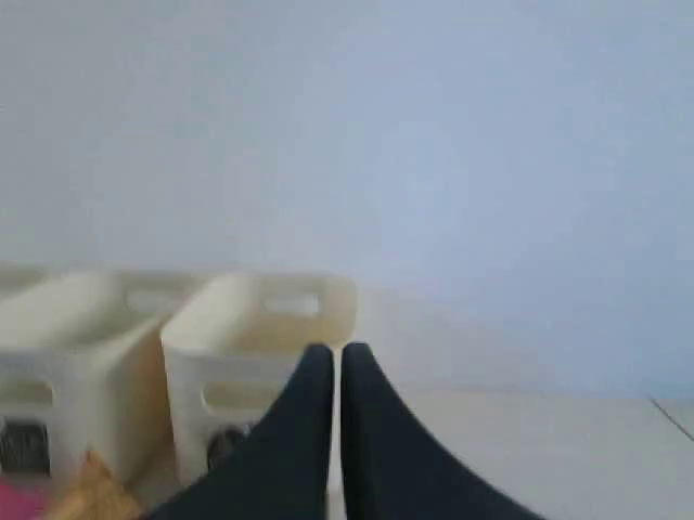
Query: depth from camera for pixel (488, 402)
(Unit: mm)
Result: about 682mm
Query: When you look at this photo, can you tell me which of the two, pixel (684, 68) or pixel (534, 400), is positioned farther away from the camera that took it?
Result: pixel (534, 400)
Query: Pixel (665, 442) — depth? (Unit: mm)
Result: about 599mm
Query: Pixel (380, 454) is how far from the camera? (Unit: mm)
Result: about 75mm
